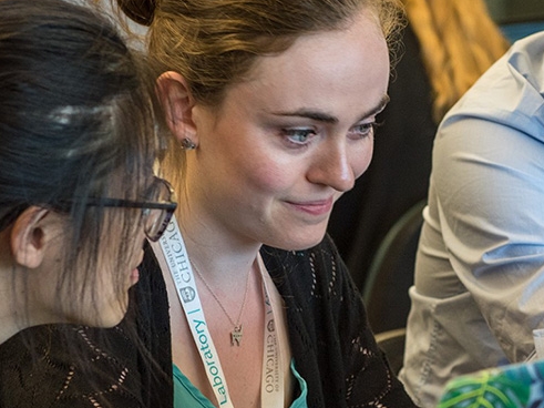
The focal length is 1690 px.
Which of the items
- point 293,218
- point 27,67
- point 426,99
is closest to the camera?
point 27,67

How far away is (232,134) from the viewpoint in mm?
1565

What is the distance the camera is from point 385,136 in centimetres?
306

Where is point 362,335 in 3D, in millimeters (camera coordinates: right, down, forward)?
(93, 135, 1731)

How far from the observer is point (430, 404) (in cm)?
196

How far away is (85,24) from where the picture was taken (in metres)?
1.30

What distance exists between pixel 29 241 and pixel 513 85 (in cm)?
78

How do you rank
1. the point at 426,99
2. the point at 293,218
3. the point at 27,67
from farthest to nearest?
the point at 426,99 > the point at 293,218 > the point at 27,67

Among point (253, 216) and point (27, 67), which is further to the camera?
point (253, 216)

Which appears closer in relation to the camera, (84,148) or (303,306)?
(84,148)

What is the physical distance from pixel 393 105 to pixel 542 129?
1250 millimetres

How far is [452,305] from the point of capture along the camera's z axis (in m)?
1.94

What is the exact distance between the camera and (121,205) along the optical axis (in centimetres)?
129

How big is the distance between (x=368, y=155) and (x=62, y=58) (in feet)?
1.33

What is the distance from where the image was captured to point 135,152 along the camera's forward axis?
1.30 m

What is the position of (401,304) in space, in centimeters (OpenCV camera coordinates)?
(20, 15, 254)

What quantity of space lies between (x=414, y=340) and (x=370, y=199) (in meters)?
1.06

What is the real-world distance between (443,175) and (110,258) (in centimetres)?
67

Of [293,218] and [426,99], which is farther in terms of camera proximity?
[426,99]

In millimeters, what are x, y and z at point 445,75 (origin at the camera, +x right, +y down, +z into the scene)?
(327, -240, 3187)

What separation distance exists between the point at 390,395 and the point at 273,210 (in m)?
0.28

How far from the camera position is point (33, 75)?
1247 millimetres

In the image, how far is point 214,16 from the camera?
158 centimetres
